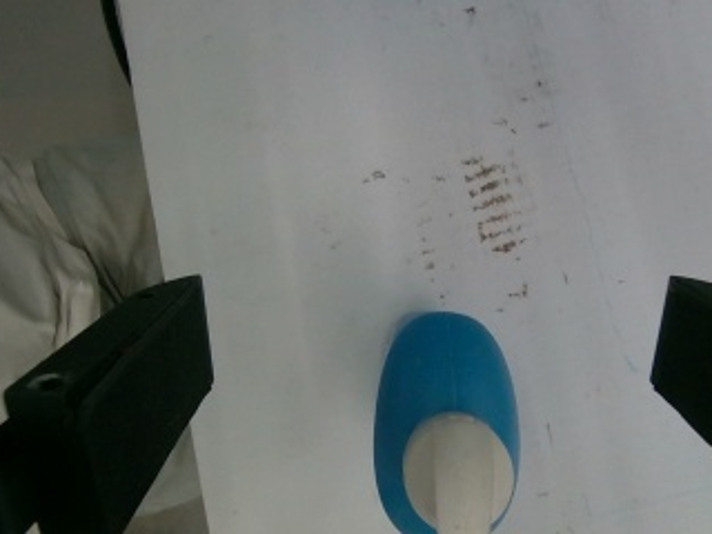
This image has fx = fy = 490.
[request] Tell me the distance from the viewpoint to the surface at (x=272, y=239). [cm] Answer in a sentence.
[reply] The surface at (x=272, y=239) sits about 35 cm away.
[request] Let me check the distance from the surface at (x=503, y=107) to the surface at (x=243, y=25). [cm] Answer in a sentence.
[reply] I'd say 20 cm.
[request] In this photo, does the surface at (x=677, y=145) lie less than 10 cm from the point the shot was taken from? True or false?
[reply] false
